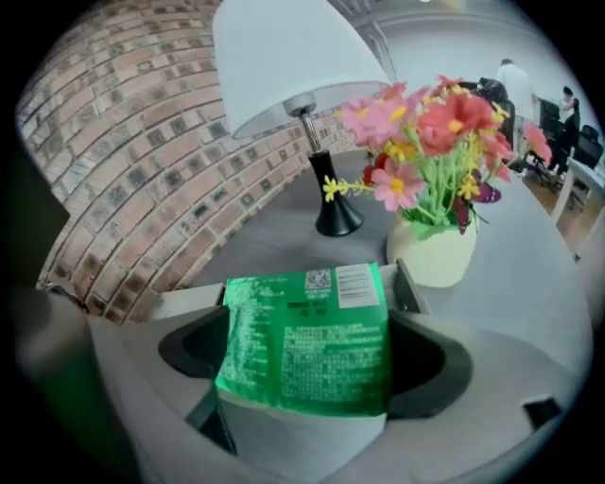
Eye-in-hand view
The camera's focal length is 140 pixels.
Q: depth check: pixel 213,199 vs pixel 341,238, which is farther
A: That would be pixel 213,199.
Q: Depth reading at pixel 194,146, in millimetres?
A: 301 millimetres, roughly.
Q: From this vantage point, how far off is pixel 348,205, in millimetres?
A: That's 248 millimetres.
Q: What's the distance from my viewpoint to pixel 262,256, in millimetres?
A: 299 millimetres from the camera.
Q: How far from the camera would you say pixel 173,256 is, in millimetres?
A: Maybe 308 millimetres.
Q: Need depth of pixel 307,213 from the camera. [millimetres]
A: 357 millimetres or so.
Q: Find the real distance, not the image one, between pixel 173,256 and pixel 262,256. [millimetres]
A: Around 267 millimetres, point to point.
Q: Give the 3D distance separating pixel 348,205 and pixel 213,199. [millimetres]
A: It comes to 381 millimetres.
